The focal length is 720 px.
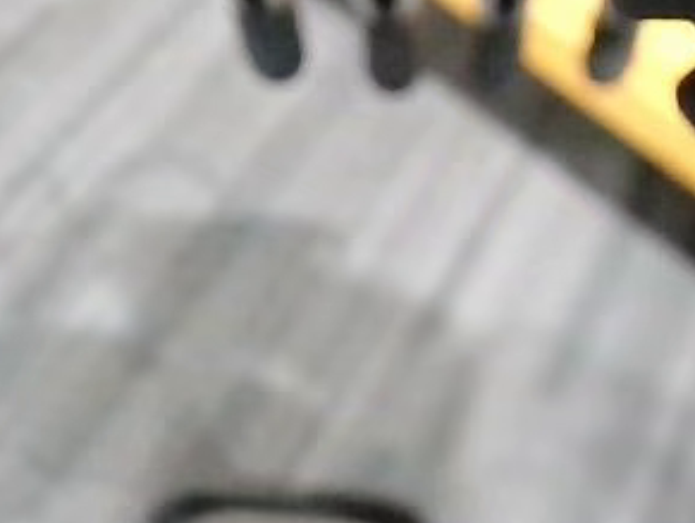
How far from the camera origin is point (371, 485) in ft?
1.737

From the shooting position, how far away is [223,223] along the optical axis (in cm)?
54.6

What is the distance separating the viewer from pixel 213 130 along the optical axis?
0.559 meters

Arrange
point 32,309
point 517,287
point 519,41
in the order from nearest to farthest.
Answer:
1. point 519,41
2. point 32,309
3. point 517,287

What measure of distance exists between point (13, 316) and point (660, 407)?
500mm

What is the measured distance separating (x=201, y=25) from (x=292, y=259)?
0.658 ft

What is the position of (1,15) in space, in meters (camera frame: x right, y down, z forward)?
(-0.250, -0.180, 0.545)

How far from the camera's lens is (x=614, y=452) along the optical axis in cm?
57.8

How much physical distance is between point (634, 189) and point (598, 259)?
80 millimetres

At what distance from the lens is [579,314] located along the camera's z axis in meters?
0.596

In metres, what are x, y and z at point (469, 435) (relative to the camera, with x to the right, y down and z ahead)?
(0.094, 0.133, 0.553)

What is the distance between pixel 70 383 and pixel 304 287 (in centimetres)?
16.8

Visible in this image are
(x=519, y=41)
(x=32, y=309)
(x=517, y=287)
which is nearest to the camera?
(x=519, y=41)

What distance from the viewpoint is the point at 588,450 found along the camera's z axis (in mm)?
573

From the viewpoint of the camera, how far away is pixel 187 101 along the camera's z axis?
0.559 m

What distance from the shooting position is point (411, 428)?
0.544 m

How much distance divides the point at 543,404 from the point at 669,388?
123 mm

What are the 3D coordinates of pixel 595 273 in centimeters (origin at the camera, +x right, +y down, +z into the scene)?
(21.5, 1.0, 60.7)

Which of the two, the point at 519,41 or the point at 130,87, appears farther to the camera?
the point at 130,87

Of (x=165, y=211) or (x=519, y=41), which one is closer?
(x=519, y=41)

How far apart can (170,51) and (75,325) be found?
0.218 metres

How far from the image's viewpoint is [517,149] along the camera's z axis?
61.5 centimetres

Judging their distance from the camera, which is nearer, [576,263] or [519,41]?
[519,41]
